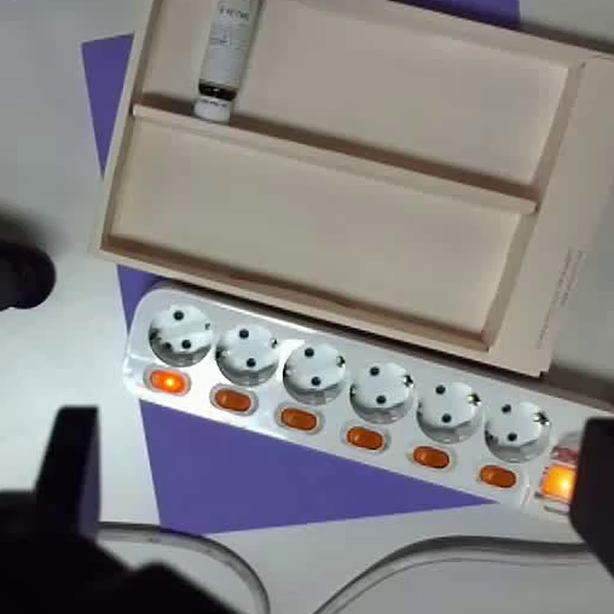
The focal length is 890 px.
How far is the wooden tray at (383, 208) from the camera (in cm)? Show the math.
True span ≈ 28.5 cm
Opposite edges: (121, 102), (596, 221)
Span in the image = √((596 − 121)² + (221 − 102)²) = 490 px
Distance from the camera = focal length × true span ÷ span in the image = 890 × 28.5 ÷ 490 = 51.8 cm
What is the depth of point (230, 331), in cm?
54.4
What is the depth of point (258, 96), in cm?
53.5
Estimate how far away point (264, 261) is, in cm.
55.6
